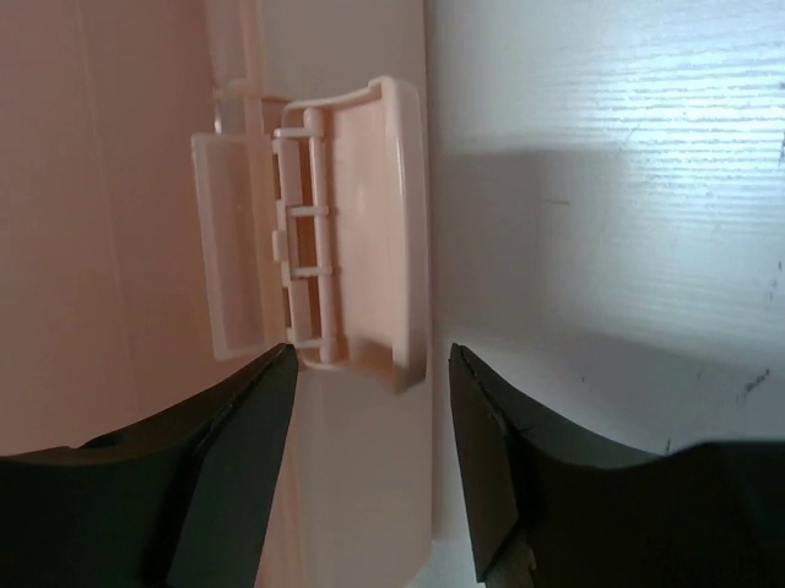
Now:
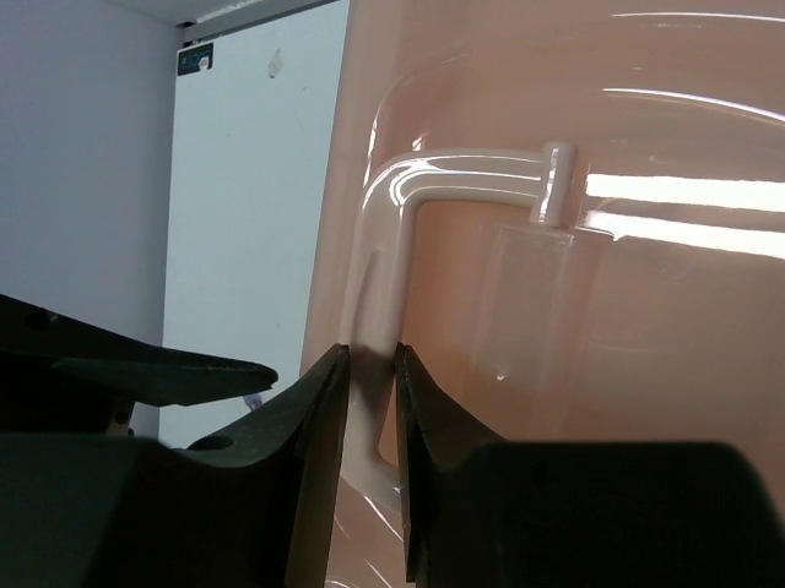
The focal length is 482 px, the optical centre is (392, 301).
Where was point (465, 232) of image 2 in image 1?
out of view
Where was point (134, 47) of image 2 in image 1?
out of view
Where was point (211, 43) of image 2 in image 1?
out of view
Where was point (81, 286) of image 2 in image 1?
out of view
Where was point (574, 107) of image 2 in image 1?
out of view
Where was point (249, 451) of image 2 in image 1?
on the gripper
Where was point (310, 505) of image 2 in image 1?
on the gripper
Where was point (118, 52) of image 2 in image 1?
out of view
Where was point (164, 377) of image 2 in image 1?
moved
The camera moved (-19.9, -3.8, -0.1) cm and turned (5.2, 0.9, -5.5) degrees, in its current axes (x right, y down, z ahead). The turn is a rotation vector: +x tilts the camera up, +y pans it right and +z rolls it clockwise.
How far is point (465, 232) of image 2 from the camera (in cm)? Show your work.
In image 1: out of view, so can't triangulate
Depth: about 14.0 cm
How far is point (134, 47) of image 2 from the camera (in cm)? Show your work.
In image 1: out of view, so can't triangulate
Depth: about 70.9 cm
